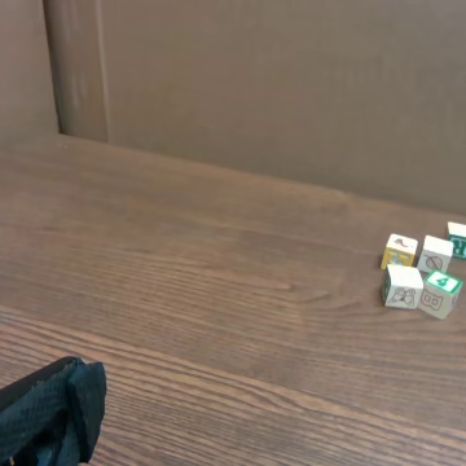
How wide is the small cube near (403, 285) where the fingers would close on it?
(a) 35 mm (b) 75 mm
-> (a) 35 mm
How far is the teal-marked cube near (460, 232) from where the picture was taken?
(a) 324 mm (b) 488 mm
-> (b) 488 mm
